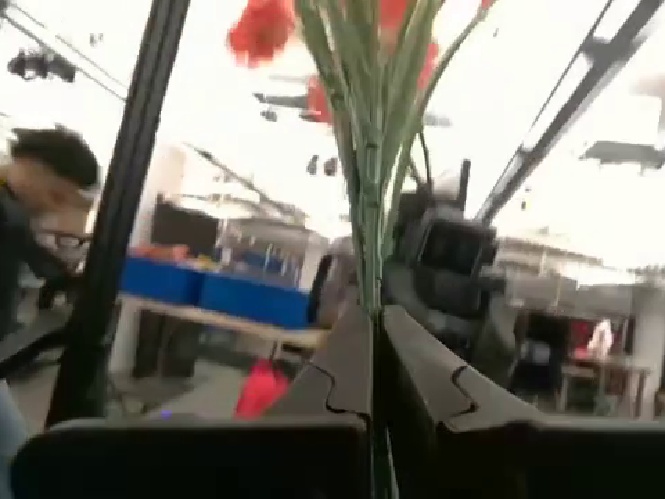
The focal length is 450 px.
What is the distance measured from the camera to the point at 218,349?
10.396 ft

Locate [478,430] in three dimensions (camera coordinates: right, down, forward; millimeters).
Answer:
(17, 21, 52)

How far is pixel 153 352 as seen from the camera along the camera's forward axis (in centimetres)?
310.5

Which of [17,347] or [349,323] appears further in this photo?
[17,347]

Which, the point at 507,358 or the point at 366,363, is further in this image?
the point at 507,358

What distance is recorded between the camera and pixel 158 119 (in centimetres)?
54.4

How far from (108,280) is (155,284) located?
188.7cm

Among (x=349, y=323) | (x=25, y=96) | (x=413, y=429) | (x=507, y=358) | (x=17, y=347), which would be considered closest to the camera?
(x=413, y=429)

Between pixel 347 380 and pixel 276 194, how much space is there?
13.593 ft

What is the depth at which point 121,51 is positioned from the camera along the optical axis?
12.351 ft

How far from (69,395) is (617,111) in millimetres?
3565

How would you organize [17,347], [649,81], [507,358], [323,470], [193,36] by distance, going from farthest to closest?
[193,36], [649,81], [17,347], [507,358], [323,470]

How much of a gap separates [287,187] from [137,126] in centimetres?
364.6

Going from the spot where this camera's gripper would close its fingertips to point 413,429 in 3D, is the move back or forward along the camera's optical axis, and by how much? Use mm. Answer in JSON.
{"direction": "back", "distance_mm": 38}

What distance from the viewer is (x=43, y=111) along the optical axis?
156.31 inches

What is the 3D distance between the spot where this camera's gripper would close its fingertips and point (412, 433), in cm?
3.8

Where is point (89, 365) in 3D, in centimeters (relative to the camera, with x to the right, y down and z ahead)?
(-27.4, 13.0, 50.0)

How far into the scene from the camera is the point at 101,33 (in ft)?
12.071

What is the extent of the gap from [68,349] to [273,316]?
5.680ft

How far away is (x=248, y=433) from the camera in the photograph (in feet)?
0.110

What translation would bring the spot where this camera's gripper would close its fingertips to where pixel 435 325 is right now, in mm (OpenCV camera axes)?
(59, 32, 191)

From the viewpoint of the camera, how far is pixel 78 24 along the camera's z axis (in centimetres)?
365.7

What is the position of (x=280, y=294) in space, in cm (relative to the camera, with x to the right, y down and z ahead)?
(-25.7, 22.4, 222.4)

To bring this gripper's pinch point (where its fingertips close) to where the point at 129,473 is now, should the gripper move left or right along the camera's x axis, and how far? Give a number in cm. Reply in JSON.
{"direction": "left", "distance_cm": 2.7}

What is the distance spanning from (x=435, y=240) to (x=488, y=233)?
43 mm

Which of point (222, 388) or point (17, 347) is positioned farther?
point (222, 388)

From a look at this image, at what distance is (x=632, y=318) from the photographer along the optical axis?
4.119m
